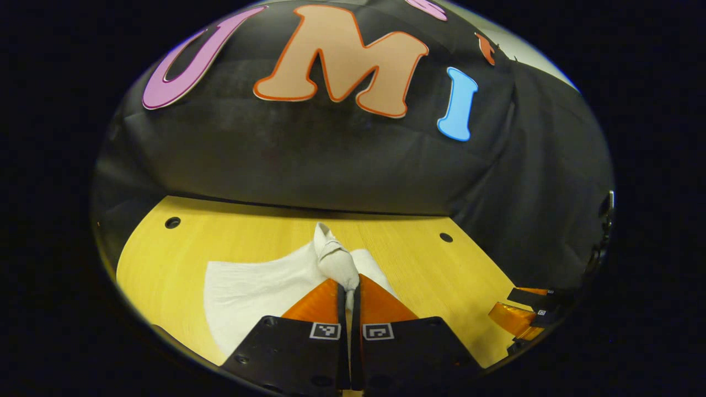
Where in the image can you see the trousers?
(259, 286)

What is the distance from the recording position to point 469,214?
700 millimetres

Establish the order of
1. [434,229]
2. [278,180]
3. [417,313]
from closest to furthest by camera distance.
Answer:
[417,313]
[278,180]
[434,229]

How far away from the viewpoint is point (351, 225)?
1.573 ft

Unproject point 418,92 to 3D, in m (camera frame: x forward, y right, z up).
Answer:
(0.349, 0.169, 0.318)

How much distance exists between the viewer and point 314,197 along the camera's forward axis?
42.9cm

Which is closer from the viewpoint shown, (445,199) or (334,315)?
(334,315)

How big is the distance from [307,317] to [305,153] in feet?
1.14

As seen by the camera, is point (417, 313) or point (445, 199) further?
point (445, 199)

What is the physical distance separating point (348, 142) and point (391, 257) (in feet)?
1.06

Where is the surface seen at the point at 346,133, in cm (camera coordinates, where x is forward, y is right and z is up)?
(35.9, -1.4, 16.9)

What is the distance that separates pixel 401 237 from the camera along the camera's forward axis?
0.48m

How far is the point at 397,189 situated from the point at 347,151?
0.20 metres

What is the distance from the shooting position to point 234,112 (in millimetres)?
245

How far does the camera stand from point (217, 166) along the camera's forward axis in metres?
0.30

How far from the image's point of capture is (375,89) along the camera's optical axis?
316mm

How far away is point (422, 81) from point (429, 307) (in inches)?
23.90

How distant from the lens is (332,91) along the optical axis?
29.1cm
